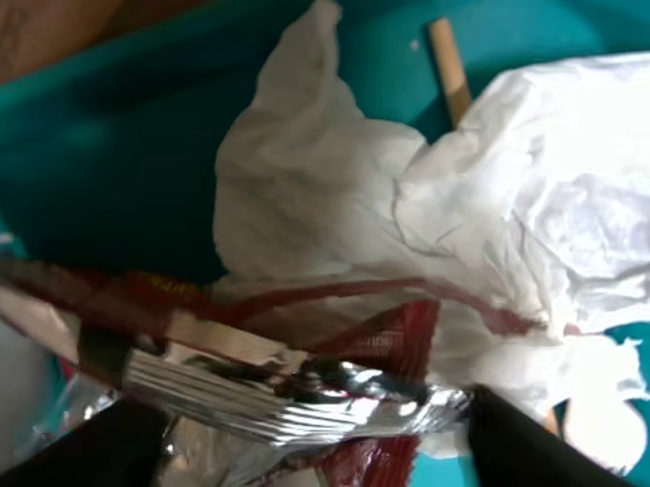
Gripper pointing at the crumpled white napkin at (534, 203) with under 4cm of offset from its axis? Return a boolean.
false
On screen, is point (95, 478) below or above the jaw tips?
below
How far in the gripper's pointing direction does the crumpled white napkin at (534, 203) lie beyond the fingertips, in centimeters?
1.4cm
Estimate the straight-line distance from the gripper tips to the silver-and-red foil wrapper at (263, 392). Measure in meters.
0.019m
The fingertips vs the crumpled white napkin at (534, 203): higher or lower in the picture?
lower
